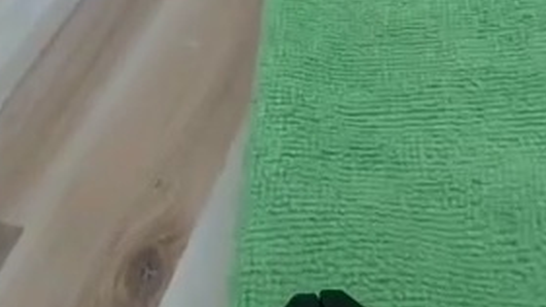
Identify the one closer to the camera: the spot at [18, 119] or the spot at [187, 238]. The spot at [187, 238].
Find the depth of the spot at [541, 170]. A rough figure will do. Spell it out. Five inches.
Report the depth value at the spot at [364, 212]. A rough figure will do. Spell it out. Five inches.
